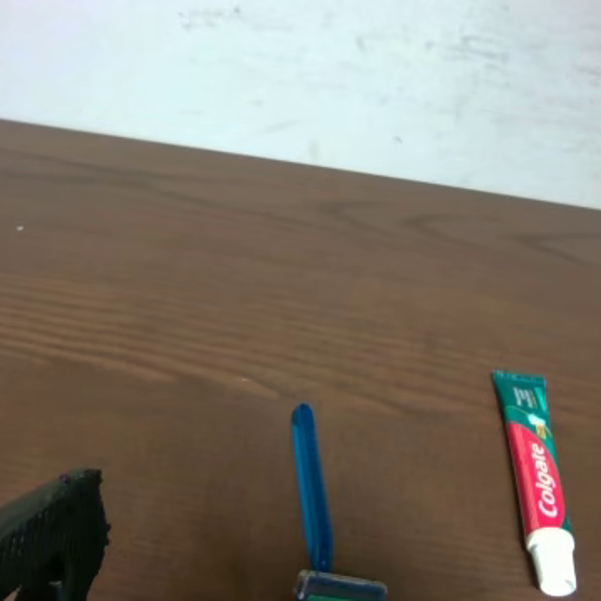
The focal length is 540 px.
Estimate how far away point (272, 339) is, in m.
0.361
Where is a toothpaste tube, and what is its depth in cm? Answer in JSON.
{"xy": [521, 389], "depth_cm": 33.8}
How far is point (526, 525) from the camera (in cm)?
26.5
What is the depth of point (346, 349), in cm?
36.4
